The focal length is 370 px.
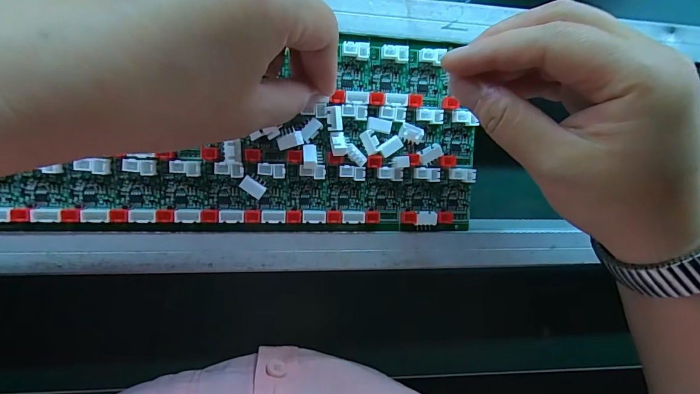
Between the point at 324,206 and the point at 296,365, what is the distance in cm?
10.7

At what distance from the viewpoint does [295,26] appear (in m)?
0.127

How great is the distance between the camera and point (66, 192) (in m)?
0.188

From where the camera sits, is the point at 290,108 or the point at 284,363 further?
the point at 284,363

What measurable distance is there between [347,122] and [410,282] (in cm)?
17.4

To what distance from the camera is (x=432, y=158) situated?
0.213m

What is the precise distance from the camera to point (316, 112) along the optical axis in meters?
0.200

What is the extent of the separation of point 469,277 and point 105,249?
0.839 feet

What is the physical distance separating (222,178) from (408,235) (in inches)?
4.37

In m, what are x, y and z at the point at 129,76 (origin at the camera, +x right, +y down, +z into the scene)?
(-0.061, -0.033, 0.102)

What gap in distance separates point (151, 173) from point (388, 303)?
0.219 meters

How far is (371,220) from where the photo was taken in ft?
0.690

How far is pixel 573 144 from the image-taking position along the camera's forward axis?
14.5cm

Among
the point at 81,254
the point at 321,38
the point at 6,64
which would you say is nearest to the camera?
the point at 6,64

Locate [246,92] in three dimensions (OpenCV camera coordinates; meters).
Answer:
(-0.037, -0.037, 0.132)

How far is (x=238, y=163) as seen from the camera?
0.644 feet

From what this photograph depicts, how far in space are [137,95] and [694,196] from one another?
19.7 centimetres

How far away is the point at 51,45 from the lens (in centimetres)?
9.4

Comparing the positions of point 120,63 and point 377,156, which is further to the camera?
point 377,156

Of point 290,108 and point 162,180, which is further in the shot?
point 162,180

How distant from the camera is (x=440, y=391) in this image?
0.328 metres

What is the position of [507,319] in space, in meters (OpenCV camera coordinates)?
(0.120, 0.094, 0.283)

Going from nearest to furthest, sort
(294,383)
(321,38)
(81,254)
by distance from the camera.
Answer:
(321,38) → (81,254) → (294,383)
